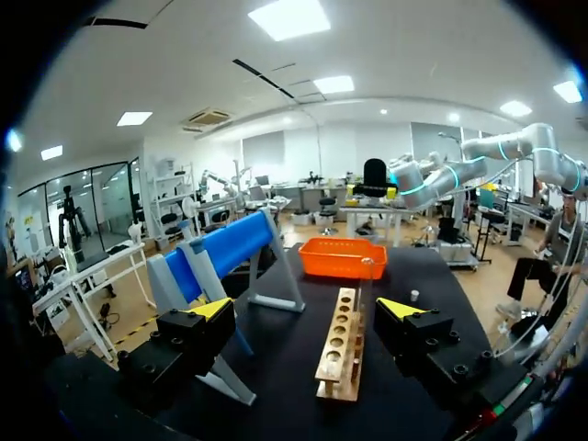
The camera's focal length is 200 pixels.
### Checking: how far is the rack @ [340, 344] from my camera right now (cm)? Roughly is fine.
about 28 centimeters

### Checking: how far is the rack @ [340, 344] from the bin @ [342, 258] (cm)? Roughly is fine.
about 34 centimeters

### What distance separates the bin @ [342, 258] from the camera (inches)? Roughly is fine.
about 24 inches

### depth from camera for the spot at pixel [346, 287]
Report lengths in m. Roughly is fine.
about 0.57 meters

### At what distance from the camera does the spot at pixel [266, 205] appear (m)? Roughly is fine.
about 2.19 meters

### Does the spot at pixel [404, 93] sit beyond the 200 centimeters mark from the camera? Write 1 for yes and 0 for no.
1

